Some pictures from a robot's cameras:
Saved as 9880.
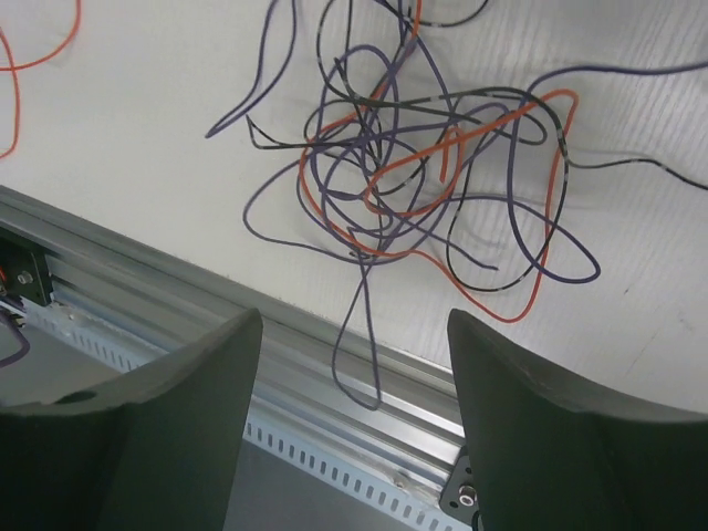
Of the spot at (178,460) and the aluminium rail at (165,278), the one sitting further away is the aluminium rail at (165,278).
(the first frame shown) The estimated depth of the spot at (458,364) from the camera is 136 mm.
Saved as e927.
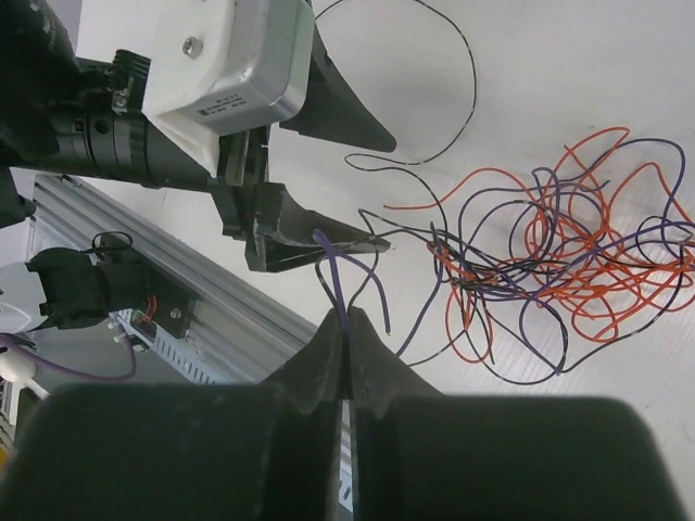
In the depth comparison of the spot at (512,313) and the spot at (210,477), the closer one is the spot at (210,477).
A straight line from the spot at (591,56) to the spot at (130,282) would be 537 mm long.
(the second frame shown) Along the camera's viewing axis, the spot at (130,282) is 527 mm out.
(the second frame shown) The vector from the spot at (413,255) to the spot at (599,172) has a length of 162 mm.
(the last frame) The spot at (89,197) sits 626 mm from the camera.
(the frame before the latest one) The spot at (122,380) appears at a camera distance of 86 mm.
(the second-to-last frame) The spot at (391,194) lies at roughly 235 mm from the camera.
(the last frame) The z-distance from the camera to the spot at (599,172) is 317 mm.
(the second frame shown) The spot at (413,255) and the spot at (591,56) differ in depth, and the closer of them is the spot at (591,56).
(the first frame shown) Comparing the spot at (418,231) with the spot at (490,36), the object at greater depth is the spot at (418,231).
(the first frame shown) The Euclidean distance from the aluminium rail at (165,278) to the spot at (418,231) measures 221 mm.
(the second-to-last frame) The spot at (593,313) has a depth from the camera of 216 mm.
